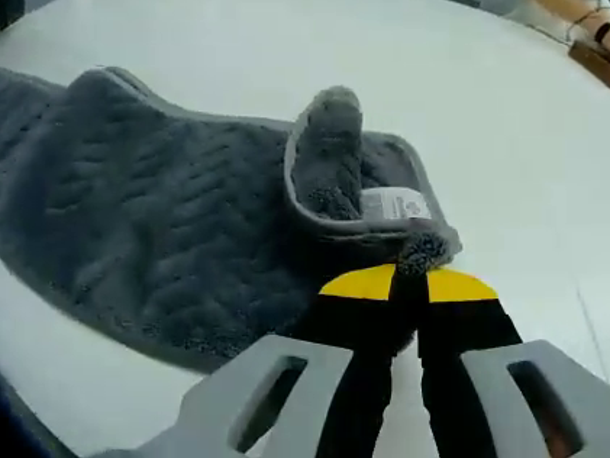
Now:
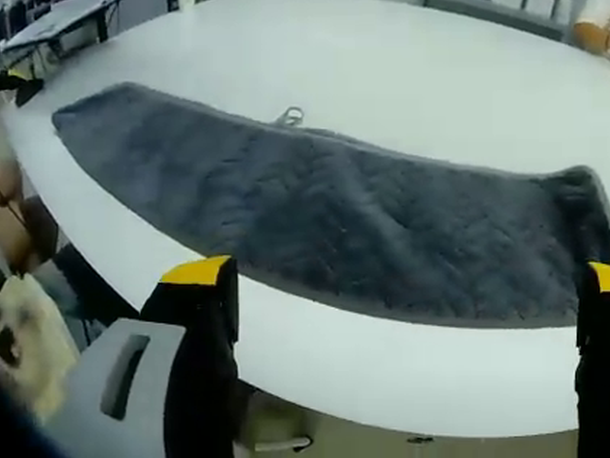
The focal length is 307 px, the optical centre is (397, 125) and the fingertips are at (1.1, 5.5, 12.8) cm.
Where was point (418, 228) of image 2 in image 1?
[133, 191]
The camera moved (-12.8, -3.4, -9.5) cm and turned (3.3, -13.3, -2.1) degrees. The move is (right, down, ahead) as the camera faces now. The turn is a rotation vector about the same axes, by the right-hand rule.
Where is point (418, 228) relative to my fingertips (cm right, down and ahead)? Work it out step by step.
Same point in image 1: (133, 191)
Lens distortion: too large to triangulate
Depth ≈ 24.4 cm
Right of the camera ≈ 1.7 cm
Down from the camera ≈ 8.5 cm
Offset = (right, down, depth) - fingertips = (1.7, 8.5, 24.4) - (1.1, 5.5, 12.8) = (0.6, 3.0, 11.6) cm
Would closing now pinch that exact spot? no
